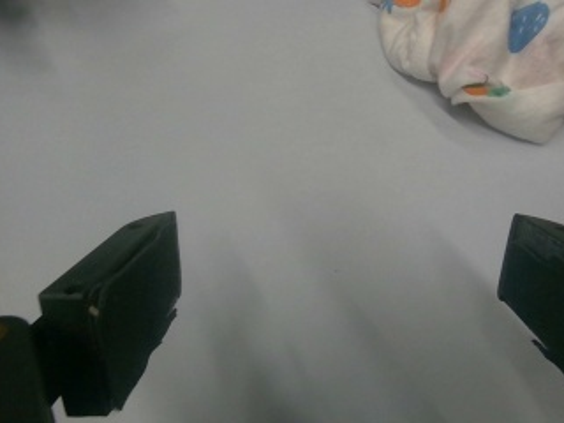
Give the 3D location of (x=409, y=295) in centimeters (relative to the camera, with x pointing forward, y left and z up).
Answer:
(14.0, -4.8, -3.1)

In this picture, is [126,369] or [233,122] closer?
[126,369]

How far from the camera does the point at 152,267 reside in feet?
0.255

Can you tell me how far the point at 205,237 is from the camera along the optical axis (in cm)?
15.9

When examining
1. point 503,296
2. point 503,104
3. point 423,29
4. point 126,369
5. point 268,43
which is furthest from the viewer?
point 268,43

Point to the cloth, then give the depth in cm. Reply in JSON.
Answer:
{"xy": [499, 60], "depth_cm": 17.7}

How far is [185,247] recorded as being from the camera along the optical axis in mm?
157

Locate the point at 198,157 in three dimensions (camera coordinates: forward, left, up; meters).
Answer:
(0.185, 0.040, 0.026)

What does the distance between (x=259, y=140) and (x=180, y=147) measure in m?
0.039

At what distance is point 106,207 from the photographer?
0.170 m

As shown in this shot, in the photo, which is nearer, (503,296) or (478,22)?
(503,296)

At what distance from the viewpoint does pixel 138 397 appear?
0.125 meters

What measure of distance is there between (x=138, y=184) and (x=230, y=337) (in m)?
0.085

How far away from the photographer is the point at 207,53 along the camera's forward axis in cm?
23.6

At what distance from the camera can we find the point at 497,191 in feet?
0.547

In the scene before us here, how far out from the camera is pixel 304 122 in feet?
0.647

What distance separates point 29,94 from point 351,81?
18.1 centimetres

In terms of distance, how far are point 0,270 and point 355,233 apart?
0.141m
